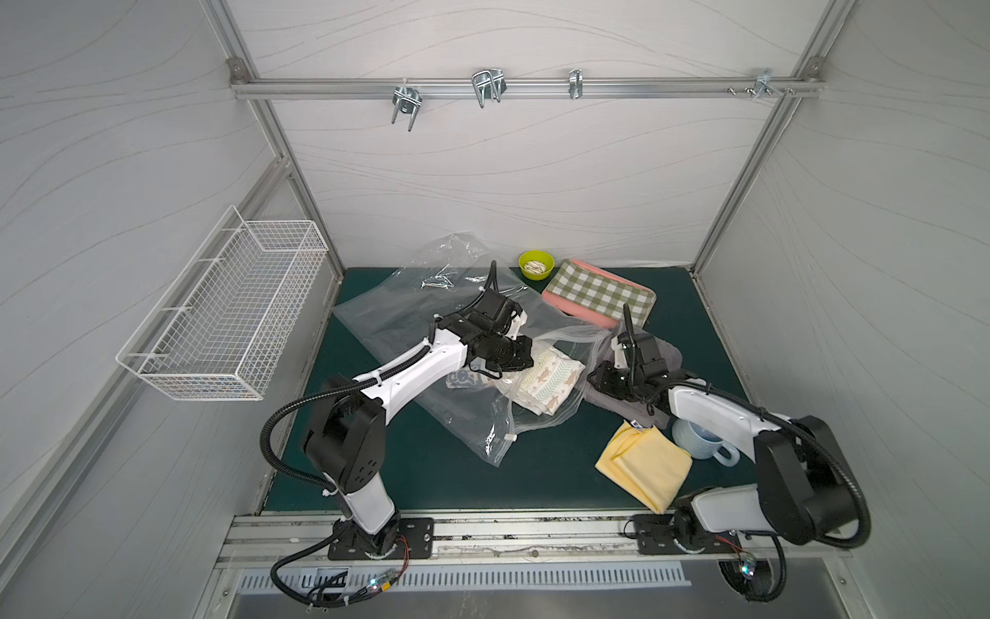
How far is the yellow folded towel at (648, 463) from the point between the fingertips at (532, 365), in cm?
33.6
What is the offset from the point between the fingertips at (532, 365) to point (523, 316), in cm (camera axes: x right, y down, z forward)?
-2.3, -11.0, -2.0
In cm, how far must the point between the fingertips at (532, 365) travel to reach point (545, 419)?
15.3
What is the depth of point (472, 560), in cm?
73.5
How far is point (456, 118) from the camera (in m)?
0.886
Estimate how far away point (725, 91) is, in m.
0.809
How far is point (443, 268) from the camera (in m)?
1.175
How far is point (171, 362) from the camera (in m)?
0.602
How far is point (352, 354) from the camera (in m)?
1.044
